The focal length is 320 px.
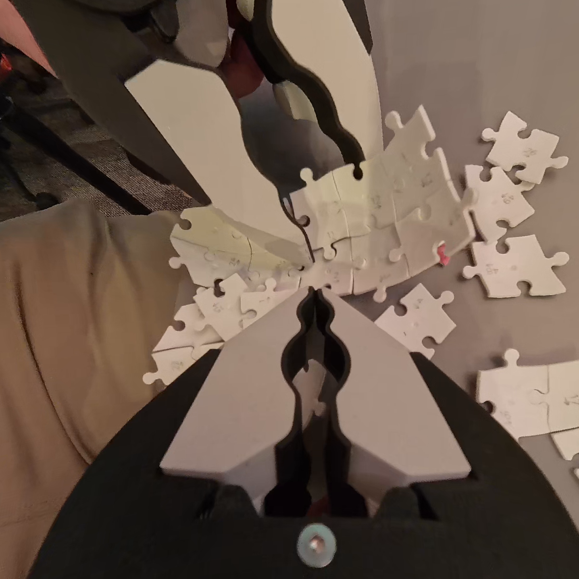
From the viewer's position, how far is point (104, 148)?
1.36m

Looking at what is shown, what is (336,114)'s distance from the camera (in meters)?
0.13

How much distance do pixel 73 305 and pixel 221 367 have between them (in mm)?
208

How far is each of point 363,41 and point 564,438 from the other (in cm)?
16.5

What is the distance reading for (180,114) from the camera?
0.12 meters

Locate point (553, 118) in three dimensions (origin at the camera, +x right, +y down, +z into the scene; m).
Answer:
(0.126, -0.079, 0.153)

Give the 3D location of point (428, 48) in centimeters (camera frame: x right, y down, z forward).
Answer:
(7.8, -13.1, 18.8)

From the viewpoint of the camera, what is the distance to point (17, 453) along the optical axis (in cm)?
21.8

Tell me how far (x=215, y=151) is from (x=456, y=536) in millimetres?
126

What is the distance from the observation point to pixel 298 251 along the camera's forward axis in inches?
5.89

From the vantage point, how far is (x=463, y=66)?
0.18 meters

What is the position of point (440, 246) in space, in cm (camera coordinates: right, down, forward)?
(5.7, -1.5, 11.9)

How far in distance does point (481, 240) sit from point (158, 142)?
0.14 metres

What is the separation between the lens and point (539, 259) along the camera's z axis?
0.13 m

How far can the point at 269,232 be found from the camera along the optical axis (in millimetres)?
139

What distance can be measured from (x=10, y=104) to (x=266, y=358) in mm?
568

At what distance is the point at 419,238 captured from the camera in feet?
0.41

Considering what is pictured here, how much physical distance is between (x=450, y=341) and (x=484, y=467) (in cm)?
8.3
